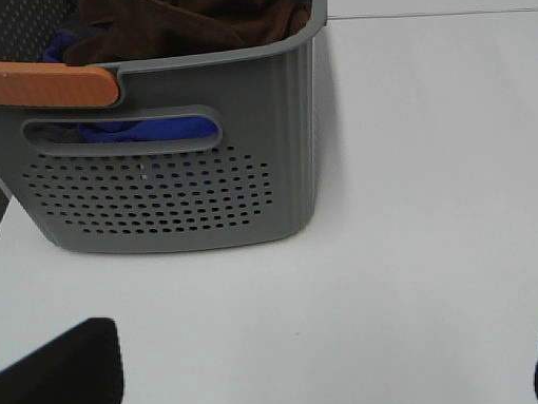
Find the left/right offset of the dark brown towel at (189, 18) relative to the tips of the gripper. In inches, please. I'd say 4.3 in to the left.
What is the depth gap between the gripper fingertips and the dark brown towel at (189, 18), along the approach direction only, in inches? Close to 14.1 in.
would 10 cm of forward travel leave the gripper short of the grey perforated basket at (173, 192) yes
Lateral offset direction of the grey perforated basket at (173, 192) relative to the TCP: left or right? Looks like left.
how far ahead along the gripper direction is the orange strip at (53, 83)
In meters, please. Around 0.192 m forward.
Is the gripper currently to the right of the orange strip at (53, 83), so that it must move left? yes
